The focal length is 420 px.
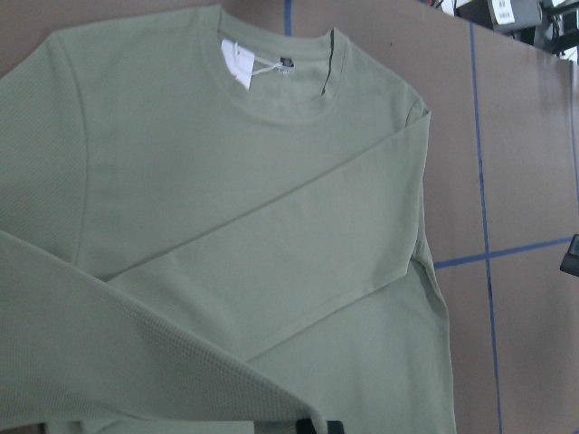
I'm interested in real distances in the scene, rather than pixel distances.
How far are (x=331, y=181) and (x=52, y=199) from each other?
1.010 feet

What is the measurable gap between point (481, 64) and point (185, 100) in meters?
0.581

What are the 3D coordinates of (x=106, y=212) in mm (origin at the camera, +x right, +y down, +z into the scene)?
(-162, -7, 371)

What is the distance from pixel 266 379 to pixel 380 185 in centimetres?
44.3

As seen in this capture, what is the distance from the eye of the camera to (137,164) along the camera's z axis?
0.389 m

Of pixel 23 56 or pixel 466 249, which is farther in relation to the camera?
pixel 466 249

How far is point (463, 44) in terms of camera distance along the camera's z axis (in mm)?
721

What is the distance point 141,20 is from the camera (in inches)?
15.72

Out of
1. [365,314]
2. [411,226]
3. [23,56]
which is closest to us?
[23,56]

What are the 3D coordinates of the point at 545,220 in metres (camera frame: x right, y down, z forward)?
(0.523, 0.001, 0.860)

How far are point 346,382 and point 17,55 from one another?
47.6cm

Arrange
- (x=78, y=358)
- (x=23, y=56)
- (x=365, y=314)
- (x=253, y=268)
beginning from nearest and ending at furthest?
(x=78, y=358) → (x=23, y=56) → (x=253, y=268) → (x=365, y=314)

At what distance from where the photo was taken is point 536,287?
82.2cm

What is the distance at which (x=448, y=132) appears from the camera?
2.233 ft

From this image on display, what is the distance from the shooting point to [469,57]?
731 millimetres

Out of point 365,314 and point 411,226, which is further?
point 411,226

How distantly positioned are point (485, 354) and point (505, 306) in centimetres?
10.1

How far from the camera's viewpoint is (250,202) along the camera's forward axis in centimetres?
45.7

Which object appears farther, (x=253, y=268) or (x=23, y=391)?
(x=253, y=268)

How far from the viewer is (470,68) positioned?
28.77 inches

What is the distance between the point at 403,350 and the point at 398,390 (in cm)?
5.3

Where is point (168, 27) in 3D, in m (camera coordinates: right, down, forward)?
(-0.120, -0.190, 0.415)

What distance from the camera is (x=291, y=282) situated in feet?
1.578
